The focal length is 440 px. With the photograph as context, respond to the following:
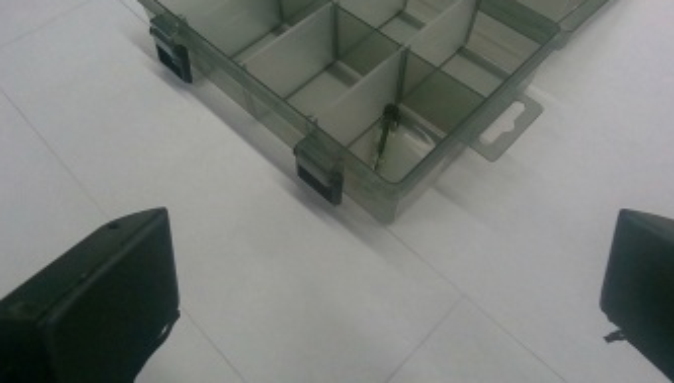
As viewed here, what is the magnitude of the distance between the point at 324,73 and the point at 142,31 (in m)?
0.12

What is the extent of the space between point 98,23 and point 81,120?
80 mm

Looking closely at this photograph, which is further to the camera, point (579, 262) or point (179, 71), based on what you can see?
point (179, 71)

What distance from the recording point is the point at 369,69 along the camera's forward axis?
0.804ft

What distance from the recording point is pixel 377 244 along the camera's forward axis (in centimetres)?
20.7

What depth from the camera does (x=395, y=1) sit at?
271mm

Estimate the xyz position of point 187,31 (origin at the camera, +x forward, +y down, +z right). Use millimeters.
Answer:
(226, -81, -76)

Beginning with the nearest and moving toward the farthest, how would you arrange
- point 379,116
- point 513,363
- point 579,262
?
point 513,363
point 579,262
point 379,116

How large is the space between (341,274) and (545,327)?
92 mm

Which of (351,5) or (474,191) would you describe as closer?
(474,191)

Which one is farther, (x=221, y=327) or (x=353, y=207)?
(x=353, y=207)

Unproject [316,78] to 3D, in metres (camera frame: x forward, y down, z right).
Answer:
(0.257, -0.065, -0.011)

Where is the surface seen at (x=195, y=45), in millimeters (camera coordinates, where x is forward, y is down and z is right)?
(228, -74, -72)

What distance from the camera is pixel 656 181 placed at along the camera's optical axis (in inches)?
8.64

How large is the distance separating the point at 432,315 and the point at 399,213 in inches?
1.94

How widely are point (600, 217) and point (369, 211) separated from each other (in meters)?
0.11

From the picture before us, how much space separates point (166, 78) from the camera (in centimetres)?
26.3

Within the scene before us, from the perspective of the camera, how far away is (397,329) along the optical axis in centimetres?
18.7

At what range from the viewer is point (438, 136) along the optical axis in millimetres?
233

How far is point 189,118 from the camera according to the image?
0.25 metres

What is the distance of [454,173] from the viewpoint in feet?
0.74

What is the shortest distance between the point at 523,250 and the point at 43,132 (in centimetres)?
25.9

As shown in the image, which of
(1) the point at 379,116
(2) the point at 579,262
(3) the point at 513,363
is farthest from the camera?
(1) the point at 379,116
